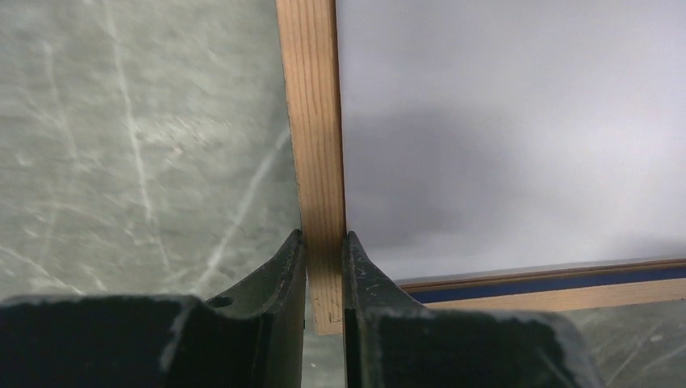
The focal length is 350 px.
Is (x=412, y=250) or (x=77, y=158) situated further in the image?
(x=412, y=250)

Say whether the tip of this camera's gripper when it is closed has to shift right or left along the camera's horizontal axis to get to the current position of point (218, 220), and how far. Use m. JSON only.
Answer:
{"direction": "left", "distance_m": 0.047}

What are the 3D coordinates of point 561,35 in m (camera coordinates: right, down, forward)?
(0.078, -0.058, 0.124)

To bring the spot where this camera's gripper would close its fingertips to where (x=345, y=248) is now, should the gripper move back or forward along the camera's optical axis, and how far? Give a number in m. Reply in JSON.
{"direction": "back", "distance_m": 0.027}

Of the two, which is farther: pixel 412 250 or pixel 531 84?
pixel 412 250

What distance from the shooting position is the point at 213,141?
133 millimetres

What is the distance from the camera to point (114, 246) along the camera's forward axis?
0.153m

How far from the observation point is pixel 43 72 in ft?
0.381

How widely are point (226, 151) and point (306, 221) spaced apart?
41 mm

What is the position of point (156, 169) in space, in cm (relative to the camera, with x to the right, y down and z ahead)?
(-7.3, -1.1, 13.7)

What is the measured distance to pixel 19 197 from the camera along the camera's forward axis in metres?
0.138

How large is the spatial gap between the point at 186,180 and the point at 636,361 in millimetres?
296

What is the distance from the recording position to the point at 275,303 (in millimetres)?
74

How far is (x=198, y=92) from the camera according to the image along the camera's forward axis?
0.405ft

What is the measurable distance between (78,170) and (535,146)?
18.3 centimetres

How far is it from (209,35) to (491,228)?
0.463 ft

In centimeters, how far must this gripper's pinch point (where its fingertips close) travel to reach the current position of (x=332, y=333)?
4.8

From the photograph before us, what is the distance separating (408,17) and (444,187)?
0.069m

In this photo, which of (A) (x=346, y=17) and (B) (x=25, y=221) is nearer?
(A) (x=346, y=17)

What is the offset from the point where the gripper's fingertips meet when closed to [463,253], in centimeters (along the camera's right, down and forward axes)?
(6.5, 1.0, 2.0)

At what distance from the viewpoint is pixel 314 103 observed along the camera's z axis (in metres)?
0.113

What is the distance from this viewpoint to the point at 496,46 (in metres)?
0.124

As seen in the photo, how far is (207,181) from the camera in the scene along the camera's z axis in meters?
0.141

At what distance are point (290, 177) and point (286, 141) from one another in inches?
0.60

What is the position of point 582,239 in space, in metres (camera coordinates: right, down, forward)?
(0.119, 0.021, 0.171)
